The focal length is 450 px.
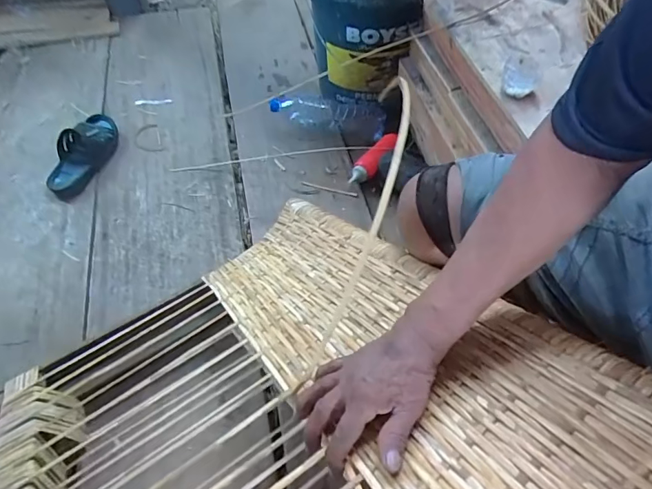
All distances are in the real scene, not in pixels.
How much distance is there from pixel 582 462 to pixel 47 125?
1.308 m

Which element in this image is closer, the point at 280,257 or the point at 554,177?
the point at 554,177

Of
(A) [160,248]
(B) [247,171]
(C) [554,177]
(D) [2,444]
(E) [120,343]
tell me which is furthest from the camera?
(B) [247,171]

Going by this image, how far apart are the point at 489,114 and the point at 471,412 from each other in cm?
51.7

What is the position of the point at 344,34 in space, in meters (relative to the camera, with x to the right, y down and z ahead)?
(0.039, -0.449, 0.960)

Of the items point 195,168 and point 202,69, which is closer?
point 195,168

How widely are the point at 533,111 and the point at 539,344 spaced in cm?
40.7

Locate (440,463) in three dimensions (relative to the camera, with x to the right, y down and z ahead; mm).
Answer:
(92, 178, 364)

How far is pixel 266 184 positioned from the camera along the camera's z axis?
1006 millimetres

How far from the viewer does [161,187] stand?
1041 millimetres

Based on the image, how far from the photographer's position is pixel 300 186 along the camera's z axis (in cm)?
100.7

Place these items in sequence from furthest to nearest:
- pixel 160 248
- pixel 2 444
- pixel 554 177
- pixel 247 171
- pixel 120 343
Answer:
pixel 247 171, pixel 160 248, pixel 120 343, pixel 2 444, pixel 554 177

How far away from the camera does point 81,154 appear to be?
3.488 ft

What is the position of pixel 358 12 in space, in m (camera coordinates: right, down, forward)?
(0.064, -0.466, 0.901)

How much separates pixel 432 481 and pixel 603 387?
15.2 cm

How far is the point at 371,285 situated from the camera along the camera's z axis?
0.565 metres

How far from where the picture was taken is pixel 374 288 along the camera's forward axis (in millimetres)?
560

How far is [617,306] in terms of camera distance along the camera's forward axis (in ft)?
1.351

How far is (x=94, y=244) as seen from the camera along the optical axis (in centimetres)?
95.0

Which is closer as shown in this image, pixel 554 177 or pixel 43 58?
pixel 554 177

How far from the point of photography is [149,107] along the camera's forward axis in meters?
1.189

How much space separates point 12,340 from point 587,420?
0.918 m

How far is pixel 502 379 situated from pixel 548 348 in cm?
4.8
